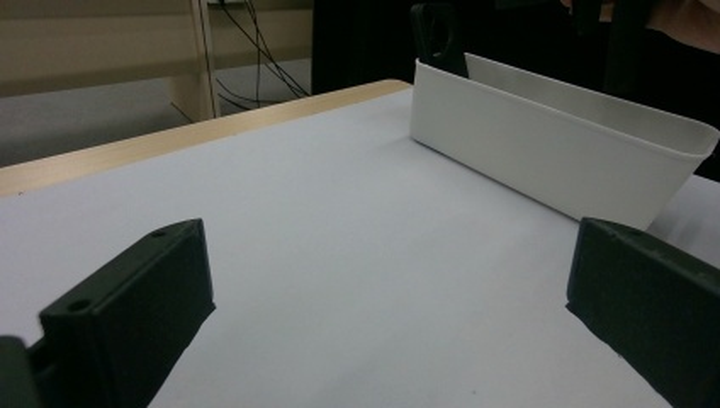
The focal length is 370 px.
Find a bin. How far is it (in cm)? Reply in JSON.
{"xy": [544, 145], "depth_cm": 34.7}
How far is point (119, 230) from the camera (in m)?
0.29
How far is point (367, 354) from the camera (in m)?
0.23
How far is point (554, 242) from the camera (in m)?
0.34
